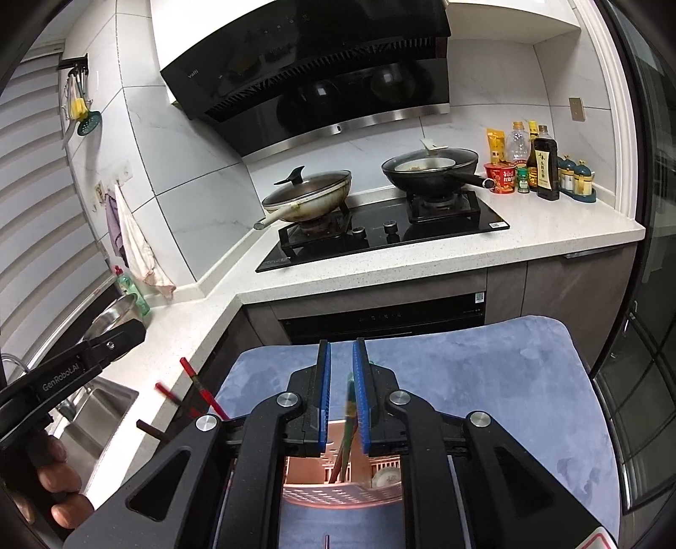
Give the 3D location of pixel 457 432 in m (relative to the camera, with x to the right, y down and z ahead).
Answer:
(0.037, 0.047, 0.067)

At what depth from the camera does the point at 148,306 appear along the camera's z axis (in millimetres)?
824

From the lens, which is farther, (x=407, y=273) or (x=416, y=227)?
(x=416, y=227)

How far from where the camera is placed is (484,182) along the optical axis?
1.453 feet

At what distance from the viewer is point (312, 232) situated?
887mm

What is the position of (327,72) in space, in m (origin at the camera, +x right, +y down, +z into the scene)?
(-0.042, -0.705, 0.662)

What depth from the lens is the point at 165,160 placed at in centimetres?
61.7

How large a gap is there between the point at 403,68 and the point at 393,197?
1.778 feet

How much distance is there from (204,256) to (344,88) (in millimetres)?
759

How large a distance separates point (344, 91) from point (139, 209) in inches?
31.19

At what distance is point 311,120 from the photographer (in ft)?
2.81

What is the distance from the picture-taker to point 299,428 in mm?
71

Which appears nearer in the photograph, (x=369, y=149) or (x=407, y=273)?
(x=407, y=273)

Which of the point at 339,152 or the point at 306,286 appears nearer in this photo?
the point at 306,286

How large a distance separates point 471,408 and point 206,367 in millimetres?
564

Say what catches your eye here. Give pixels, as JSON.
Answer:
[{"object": "green chopstick", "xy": [349, 418]}]

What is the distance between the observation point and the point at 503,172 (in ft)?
2.50

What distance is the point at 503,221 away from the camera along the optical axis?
1.996ft
